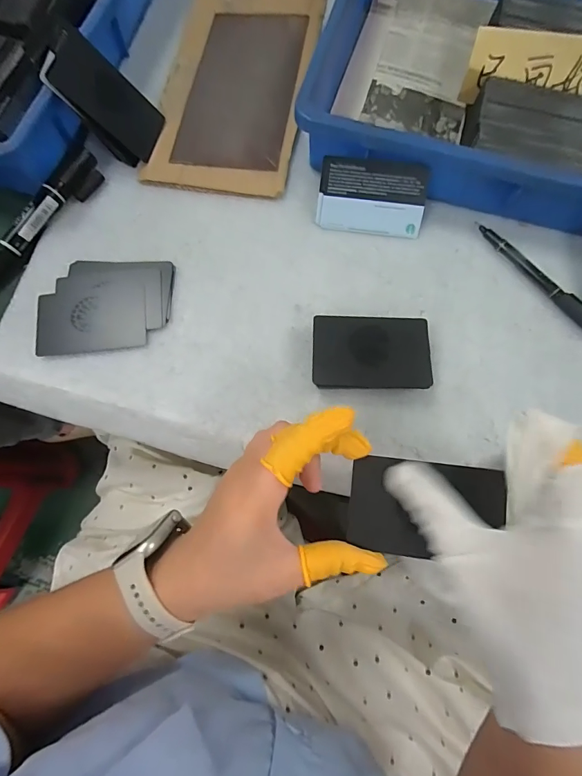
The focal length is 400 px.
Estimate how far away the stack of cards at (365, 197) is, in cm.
33.4
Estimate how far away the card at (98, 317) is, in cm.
32.0
